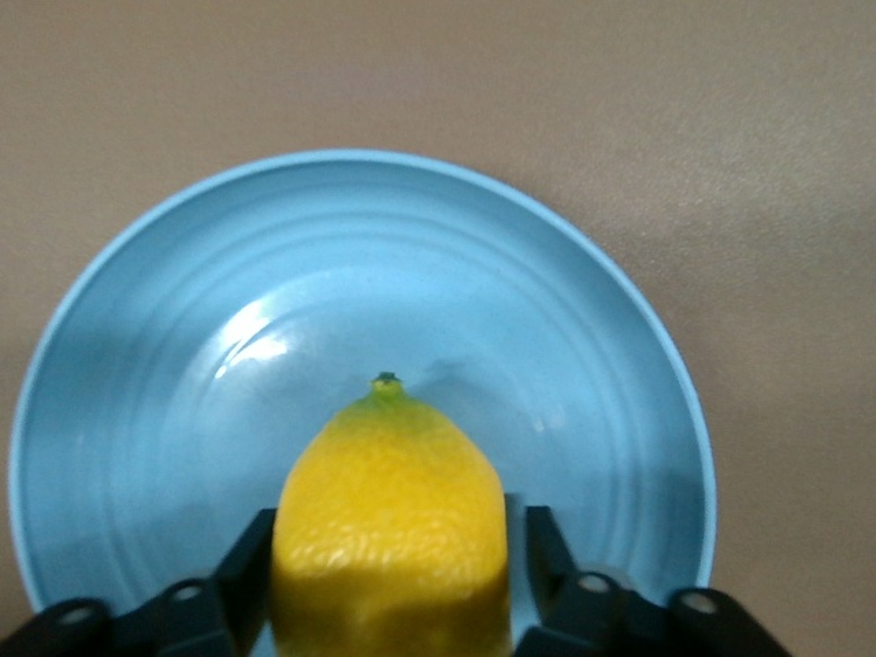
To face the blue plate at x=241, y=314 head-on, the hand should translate 49 millimetres to the left and 65 millimetres up.
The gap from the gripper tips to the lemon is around 59 millimetres.
